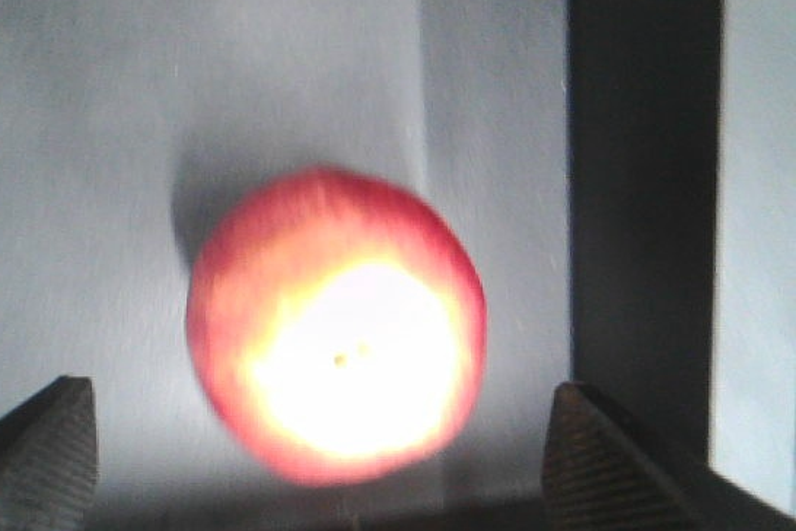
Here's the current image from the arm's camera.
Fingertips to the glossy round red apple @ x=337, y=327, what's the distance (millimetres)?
41 mm.

